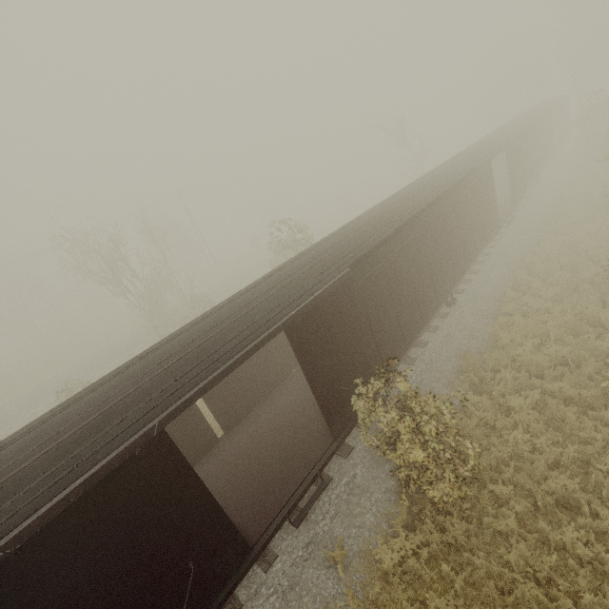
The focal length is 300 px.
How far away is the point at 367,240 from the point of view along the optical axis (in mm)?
8891

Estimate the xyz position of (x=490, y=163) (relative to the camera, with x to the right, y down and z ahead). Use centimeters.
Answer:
(914, -694, 1495)

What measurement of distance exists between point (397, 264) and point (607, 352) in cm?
655

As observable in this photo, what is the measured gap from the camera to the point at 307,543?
22.7 feet

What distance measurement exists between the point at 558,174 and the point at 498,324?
2266 centimetres

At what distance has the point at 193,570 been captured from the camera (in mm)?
4969

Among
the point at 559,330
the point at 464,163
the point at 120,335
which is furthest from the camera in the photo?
the point at 120,335

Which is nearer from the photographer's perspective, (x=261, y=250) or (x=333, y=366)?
(x=333, y=366)

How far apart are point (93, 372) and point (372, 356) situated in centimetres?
2501

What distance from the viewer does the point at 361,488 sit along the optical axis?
768 cm

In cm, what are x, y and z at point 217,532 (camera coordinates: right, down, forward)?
(-154, 402, 538)

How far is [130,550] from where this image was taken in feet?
14.6

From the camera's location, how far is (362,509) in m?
7.22

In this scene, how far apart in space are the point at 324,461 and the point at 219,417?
11.9 feet

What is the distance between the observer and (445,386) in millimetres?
9633

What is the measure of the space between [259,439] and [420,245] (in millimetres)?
7950

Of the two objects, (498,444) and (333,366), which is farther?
(498,444)

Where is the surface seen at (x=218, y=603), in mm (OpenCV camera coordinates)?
(-1501, 5217, 5309)

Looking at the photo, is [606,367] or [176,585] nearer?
[176,585]

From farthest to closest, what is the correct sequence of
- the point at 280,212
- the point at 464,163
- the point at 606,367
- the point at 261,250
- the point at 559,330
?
the point at 280,212 > the point at 261,250 > the point at 464,163 > the point at 559,330 > the point at 606,367
